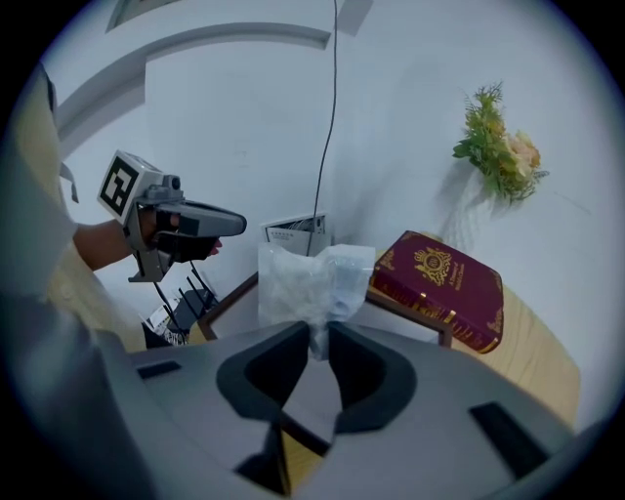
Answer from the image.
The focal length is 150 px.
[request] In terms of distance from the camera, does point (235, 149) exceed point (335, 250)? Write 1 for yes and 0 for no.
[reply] 1
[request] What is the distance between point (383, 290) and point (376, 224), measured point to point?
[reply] 39.3 centimetres
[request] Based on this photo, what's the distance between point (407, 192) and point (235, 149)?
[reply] 59.5 centimetres
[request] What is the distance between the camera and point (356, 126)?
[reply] 47.1 centimetres
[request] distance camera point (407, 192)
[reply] 39.7 centimetres
